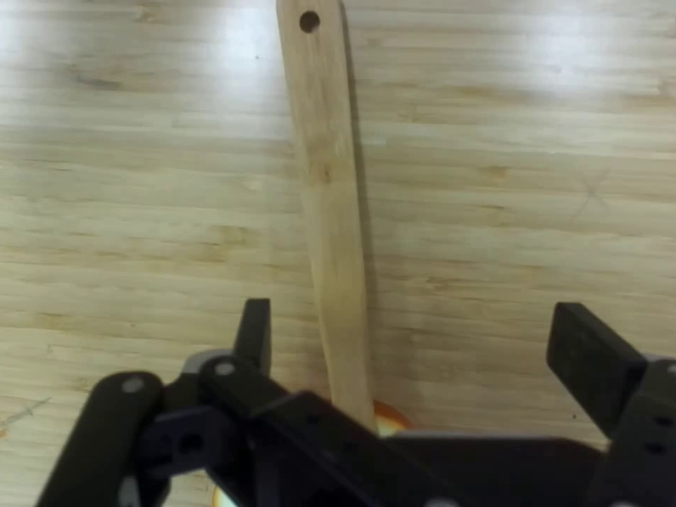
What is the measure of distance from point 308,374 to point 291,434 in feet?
0.49

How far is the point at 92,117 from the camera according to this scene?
8.40 inches

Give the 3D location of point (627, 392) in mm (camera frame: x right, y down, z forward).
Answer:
(69, 33, 126)

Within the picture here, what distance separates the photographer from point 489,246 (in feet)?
0.70

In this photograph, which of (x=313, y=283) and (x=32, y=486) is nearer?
(x=313, y=283)

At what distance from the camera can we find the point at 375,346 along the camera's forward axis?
22.9 cm

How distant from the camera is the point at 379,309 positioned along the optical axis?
224 millimetres

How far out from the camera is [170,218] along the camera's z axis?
222 millimetres

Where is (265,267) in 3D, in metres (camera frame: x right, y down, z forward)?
(-0.032, 0.006, 0.224)

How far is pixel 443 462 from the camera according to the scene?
89mm

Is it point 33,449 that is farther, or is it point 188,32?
point 33,449

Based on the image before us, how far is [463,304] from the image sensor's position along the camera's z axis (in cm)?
22.1

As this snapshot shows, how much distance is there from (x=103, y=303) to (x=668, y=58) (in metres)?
0.25

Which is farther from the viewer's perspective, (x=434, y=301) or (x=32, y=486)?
(x=32, y=486)

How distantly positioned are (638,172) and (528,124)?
46 millimetres

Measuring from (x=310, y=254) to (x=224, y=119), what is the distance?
2.58 inches

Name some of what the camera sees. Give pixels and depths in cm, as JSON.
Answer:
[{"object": "wooden spatula", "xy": [331, 205], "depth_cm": 20.1}]

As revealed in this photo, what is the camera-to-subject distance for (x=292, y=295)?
0.23m
